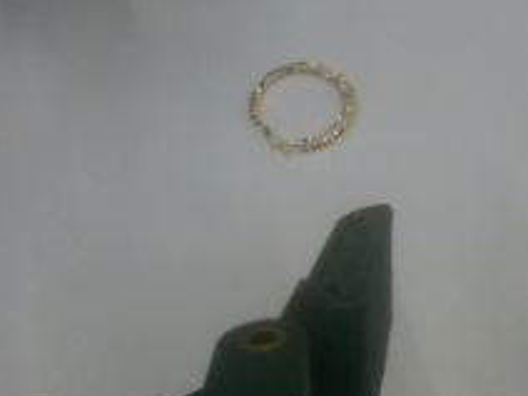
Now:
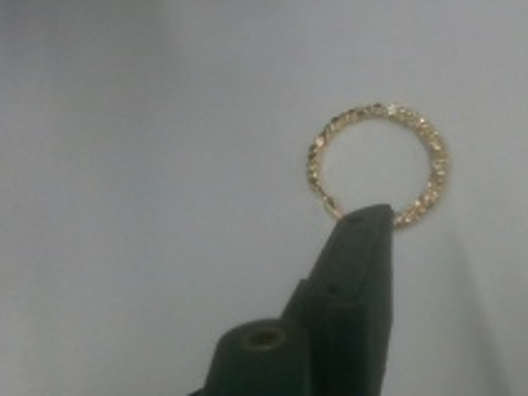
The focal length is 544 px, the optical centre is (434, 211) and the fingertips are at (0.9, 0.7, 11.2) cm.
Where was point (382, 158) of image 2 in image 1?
[307, 101]
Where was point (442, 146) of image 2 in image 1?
[350, 90]
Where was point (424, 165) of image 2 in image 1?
[337, 105]
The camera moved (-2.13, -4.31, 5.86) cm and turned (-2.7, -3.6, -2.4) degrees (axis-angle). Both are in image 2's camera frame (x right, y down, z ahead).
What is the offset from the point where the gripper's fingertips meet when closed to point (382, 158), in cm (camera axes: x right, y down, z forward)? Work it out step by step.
In image 1: (307, 101)
Lens distortion: small
Corrected for the turn = (307, 101) rotated by (2.7, 3.6, 2.4) degrees = (347, 71)
Shift in y = 71 - 158 = -87 px
Pixels from centre = 71 - 211 = -140 px
Depth = (focal length · move down - pixels from centre · move ahead) / shift = (544 · (-4.31) - (-140) · 5.86) / (-87) = (-2344.64 - (-820.4)) / (-87) = -1524.24 / (-87) = 17.5 cm
Right of the camera = (x - centre x) · depth / focal length = (382 - 434) · 17.5 / 544 = -1.7 cm
Down from the camera = (y - centre y) · depth / focal length = (158 - 211) · 17.5 / 544 = -1.7 cm
From the fingertips = (right, down, depth) - fingertips = (-1.7, -1.7, 17.5) - (0.9, 0.7, 11.2) = (-2.6, -2.4, 6.3) cm
Between the fingers? no
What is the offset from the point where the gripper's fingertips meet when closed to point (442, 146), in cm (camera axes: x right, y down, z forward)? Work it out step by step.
In image 1: (350, 90)
Lens distortion: small
Corrected for the turn = (350, 90) rotated by (2.7, 3.6, 2.4) degrees = (390, 61)
Shift in y = 61 - 146 = -85 px
Pixels from centre = 61 - 211 = -150 px
Depth = (focal length · move down - pixels from centre · move ahead) / shift = (544 · (-4.31) - (-150) · 5.86) / (-85) = (-2344.64 - (-879)) / (-85) = -1465.64 / (-85) = 17.2 cm
Right of the camera = (x - centre x) · depth / focal length = (442 - 434) · 17.2 / 544 = 0.3 cm
Down from the camera = (y - centre y) · depth / focal length = (146 - 211) · 17.2 / 544 = -2.1 cm
From the fingertips = (right, down, depth) - fingertips = (0.3, -2.1, 17.2) - (0.9, 0.7, 11.2) = (-0.6, -2.8, 6.0) cm
Between the fingers? no
